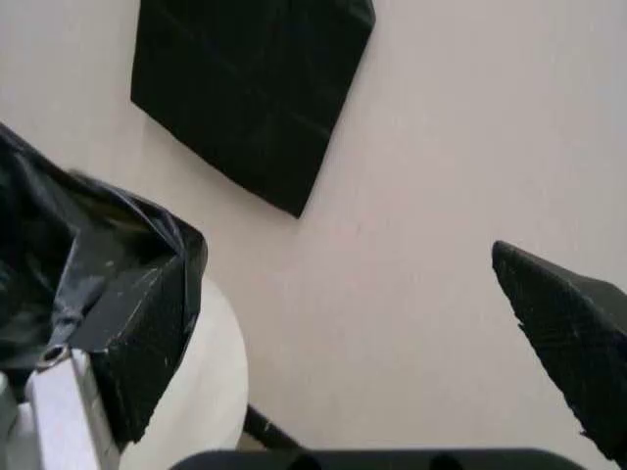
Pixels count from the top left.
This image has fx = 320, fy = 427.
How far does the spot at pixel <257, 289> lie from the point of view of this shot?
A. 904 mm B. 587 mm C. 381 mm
B

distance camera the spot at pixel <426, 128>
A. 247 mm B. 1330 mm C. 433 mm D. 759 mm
C

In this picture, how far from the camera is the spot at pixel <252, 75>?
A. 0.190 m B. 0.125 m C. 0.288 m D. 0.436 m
D

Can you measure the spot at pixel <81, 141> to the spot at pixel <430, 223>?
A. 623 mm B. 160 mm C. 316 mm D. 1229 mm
A

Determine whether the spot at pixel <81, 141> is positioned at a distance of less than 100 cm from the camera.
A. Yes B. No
A

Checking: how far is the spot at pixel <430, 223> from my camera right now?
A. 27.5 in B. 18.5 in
B

